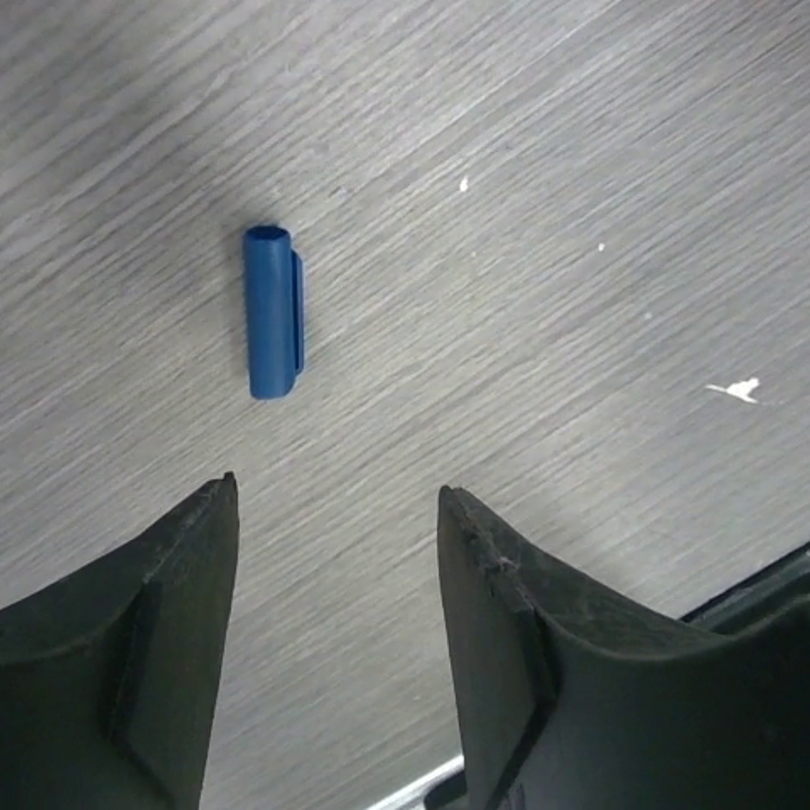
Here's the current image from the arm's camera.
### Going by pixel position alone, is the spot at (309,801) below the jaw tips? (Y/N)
Y

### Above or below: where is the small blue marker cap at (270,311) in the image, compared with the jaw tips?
above

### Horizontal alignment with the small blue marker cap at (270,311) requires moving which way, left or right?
left

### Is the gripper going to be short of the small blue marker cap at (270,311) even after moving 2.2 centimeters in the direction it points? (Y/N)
Y

